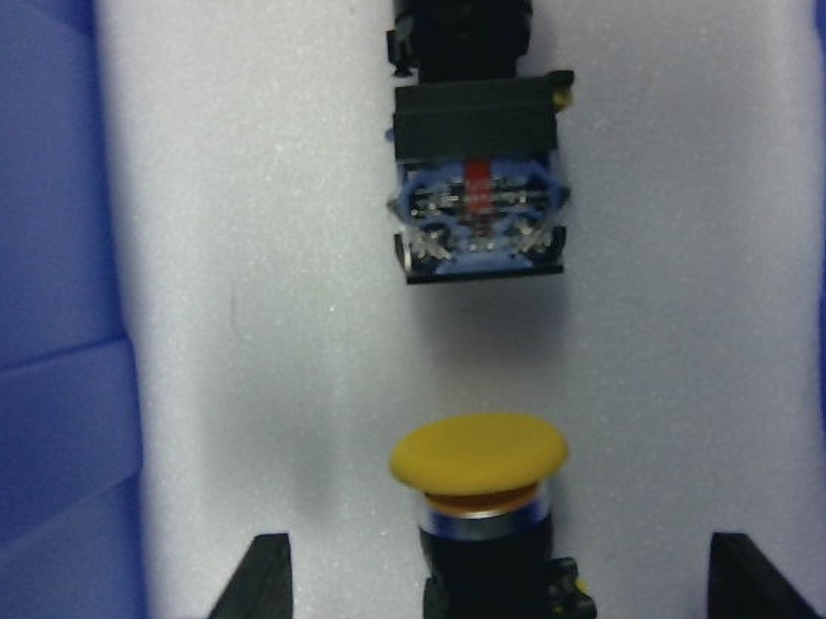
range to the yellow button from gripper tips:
2.9 centimeters
